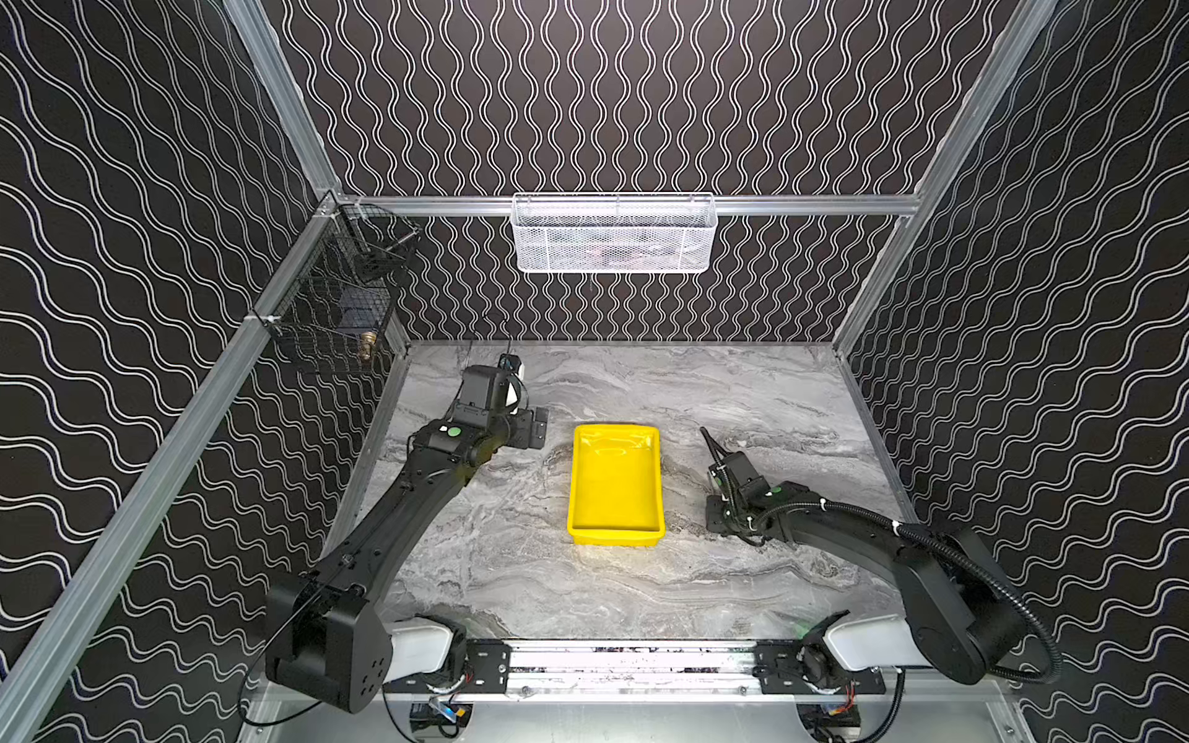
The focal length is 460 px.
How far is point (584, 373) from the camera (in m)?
1.172
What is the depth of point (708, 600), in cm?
83.3
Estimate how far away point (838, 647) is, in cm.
63.2
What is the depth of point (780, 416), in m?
1.093
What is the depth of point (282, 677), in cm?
42.3
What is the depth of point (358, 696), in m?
0.423
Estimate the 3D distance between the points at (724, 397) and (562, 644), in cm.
64.8
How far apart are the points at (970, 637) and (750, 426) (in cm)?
65.8
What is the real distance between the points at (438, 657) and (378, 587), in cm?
20.0
